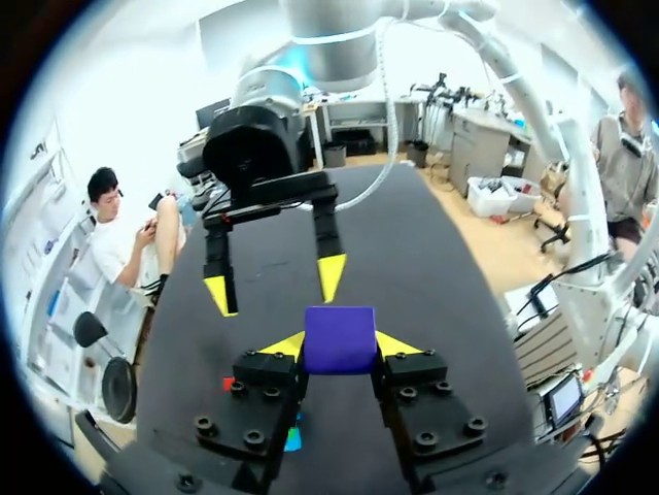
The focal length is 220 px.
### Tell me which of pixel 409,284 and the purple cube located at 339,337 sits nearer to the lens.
purple cube located at 339,337

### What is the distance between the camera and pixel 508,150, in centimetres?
146.1

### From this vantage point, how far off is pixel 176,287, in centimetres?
39.0

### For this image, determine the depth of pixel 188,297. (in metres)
0.369

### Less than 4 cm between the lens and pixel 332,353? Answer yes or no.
no

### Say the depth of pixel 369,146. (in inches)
92.3

